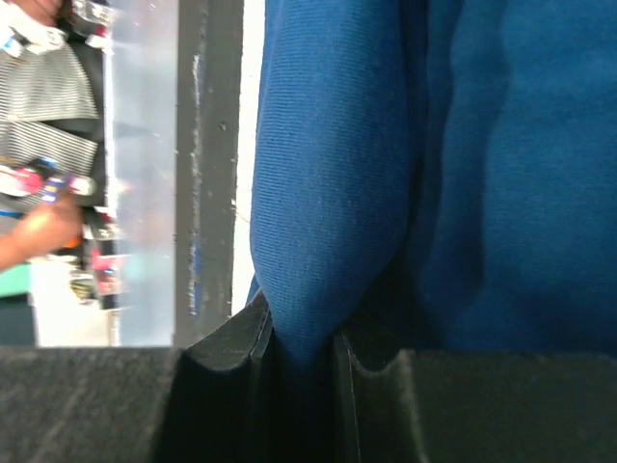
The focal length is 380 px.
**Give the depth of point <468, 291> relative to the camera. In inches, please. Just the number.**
4.0

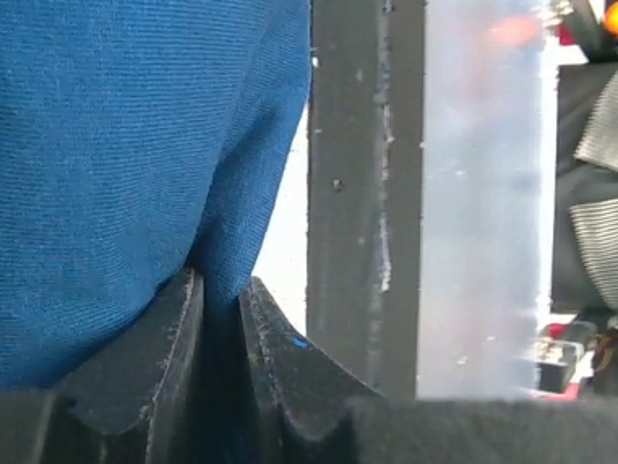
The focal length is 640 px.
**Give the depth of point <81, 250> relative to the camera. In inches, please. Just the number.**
3.9

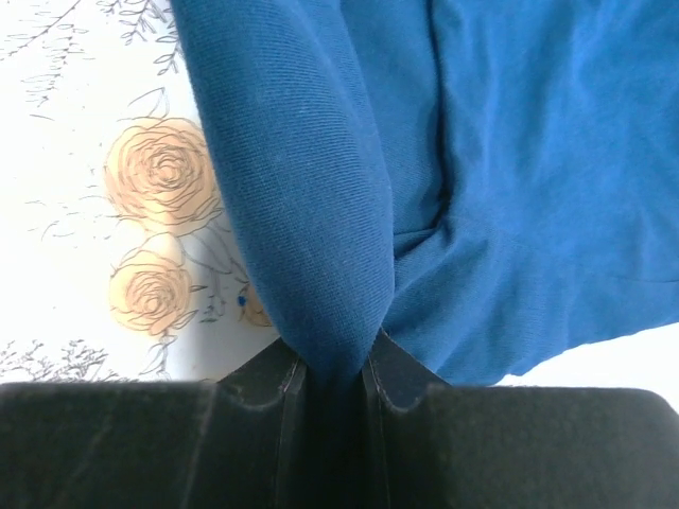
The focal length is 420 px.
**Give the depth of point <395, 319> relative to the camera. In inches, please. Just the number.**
6.5

